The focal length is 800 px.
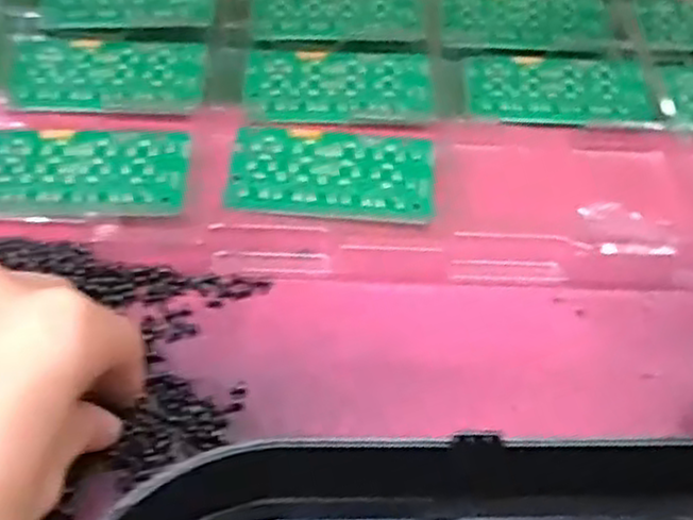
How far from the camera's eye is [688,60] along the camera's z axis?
0.436m

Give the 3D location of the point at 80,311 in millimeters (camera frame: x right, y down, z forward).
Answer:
(-70, 13, 209)

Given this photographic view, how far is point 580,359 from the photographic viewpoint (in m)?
0.321

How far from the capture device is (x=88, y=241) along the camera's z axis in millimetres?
332

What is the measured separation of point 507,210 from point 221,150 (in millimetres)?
134

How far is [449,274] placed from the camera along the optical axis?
0.339 metres

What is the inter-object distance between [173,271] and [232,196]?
4.7cm

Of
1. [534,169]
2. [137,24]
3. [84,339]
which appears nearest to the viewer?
[84,339]

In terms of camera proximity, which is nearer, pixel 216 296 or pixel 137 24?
pixel 216 296

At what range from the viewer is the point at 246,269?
0.334 m

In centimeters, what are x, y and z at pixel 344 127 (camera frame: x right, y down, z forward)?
(-0.1, -6.5, 38.8)

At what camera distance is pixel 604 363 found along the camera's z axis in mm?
321

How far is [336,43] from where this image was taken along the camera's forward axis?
43.7 cm

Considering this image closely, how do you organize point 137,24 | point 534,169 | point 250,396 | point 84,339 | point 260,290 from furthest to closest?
1. point 137,24
2. point 534,169
3. point 260,290
4. point 250,396
5. point 84,339

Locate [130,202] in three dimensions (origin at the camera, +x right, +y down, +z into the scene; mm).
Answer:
(-94, -25, 345)

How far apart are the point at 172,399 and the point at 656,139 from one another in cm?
27.0

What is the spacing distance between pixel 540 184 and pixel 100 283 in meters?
0.202

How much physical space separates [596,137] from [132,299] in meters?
0.237

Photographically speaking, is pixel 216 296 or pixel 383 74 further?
pixel 383 74

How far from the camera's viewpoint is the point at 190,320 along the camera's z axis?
0.320m

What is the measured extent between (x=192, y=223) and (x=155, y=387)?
0.079 m

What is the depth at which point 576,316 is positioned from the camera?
33.5 cm

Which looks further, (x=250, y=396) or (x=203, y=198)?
(x=203, y=198)
